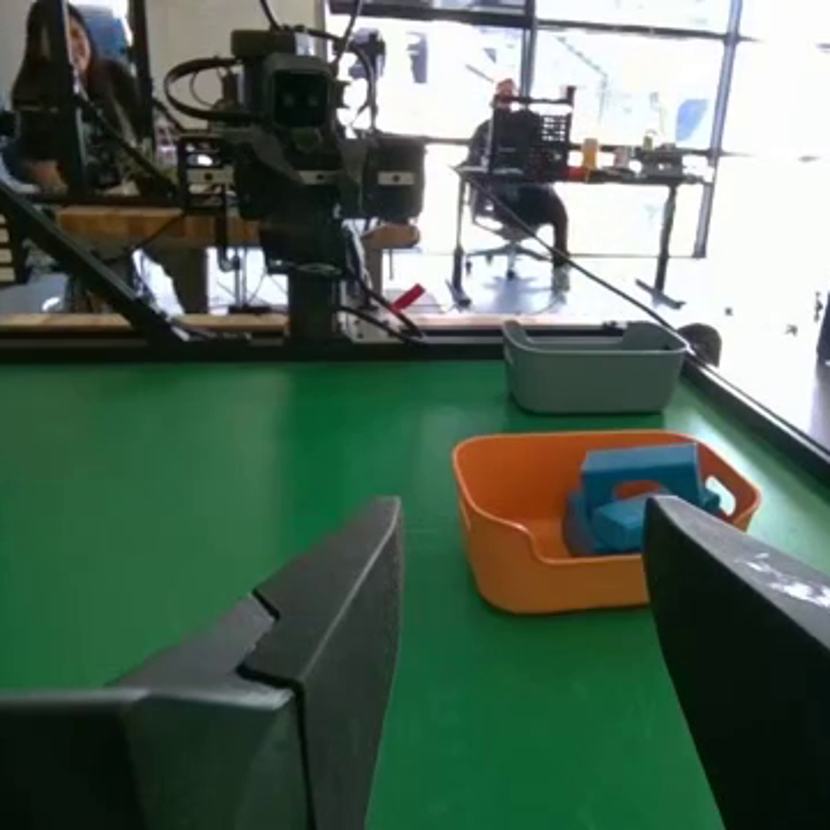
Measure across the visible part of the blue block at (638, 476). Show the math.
Actual size ≈ 6.0 cm
Edges: (581, 480), (698, 473)
Size in pixels = √((698 - 581)² + (480 - 473)²) = 117 px
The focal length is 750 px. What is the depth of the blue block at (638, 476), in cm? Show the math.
Depth = focal length · actual size / size in pixels = 750 · 6.0 / 117 = 38.5 cm
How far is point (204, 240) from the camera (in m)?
1.629
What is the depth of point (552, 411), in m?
0.627
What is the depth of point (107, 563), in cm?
40.0
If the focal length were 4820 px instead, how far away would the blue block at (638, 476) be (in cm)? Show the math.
Depth = focal length · actual size / size in pixels = 4820 · 6.0 / 117 = 247.2 cm
